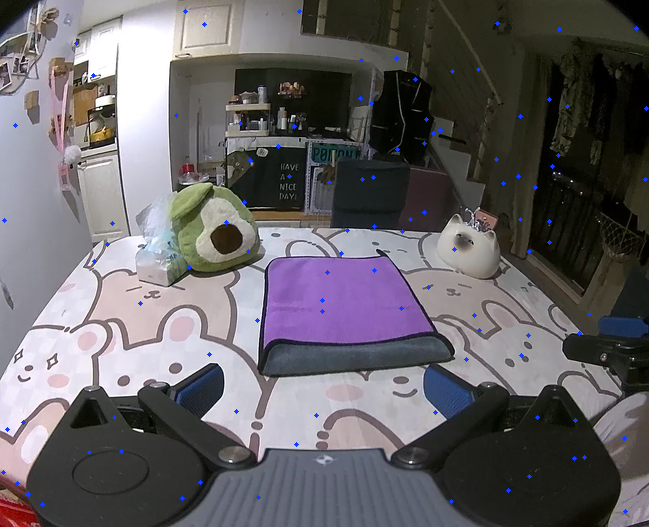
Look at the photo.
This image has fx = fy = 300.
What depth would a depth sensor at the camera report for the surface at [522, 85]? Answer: 201.7 cm
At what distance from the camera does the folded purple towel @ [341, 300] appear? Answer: 54.0 cm
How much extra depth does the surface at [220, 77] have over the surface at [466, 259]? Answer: 119.6 cm
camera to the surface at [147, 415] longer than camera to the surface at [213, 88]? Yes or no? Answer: no
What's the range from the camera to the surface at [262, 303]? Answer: 52.3 cm
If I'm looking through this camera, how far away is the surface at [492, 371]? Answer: 42.1 cm
